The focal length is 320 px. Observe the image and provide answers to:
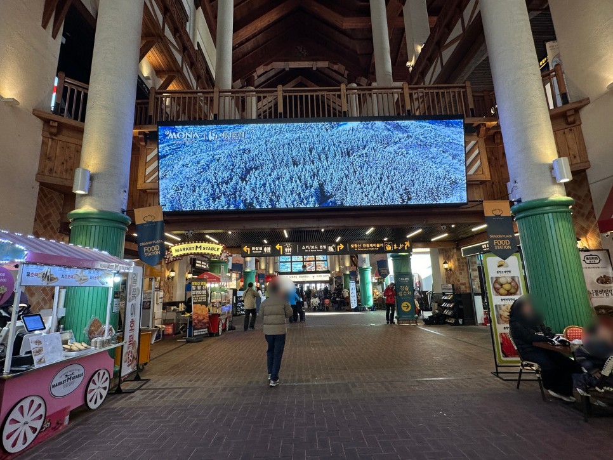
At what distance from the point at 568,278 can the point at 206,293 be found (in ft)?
31.4

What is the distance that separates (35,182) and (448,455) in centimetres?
819

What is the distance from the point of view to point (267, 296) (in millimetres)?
5246

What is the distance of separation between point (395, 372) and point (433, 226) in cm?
516

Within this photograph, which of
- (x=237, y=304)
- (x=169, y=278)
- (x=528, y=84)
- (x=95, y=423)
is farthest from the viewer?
(x=237, y=304)

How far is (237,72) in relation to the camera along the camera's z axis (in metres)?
21.0

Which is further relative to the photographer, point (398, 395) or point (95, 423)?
point (398, 395)

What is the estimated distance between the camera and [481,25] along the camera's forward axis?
8.72 metres

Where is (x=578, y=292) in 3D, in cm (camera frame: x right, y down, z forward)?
(442, 101, 526)

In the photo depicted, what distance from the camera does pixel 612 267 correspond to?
6430 mm

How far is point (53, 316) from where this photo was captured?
438cm

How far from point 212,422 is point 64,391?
1.66 m

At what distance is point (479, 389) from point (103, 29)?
8897mm

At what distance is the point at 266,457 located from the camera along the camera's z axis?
2.79 meters

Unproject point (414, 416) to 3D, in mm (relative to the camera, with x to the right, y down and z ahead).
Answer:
(1198, 2065, 3582)

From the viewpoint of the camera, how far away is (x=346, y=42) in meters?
20.3

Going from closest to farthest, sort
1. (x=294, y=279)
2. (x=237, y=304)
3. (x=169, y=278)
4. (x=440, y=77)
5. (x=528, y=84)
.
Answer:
(x=528, y=84), (x=440, y=77), (x=169, y=278), (x=237, y=304), (x=294, y=279)

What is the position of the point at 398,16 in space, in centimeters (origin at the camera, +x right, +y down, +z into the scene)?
(487, -1125, 1708)

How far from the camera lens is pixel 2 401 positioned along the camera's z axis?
9.15ft

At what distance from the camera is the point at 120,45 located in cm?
621

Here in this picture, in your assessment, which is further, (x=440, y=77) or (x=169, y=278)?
(x=169, y=278)

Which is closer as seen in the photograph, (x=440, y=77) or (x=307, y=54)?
(x=440, y=77)

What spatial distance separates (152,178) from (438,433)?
23.6ft
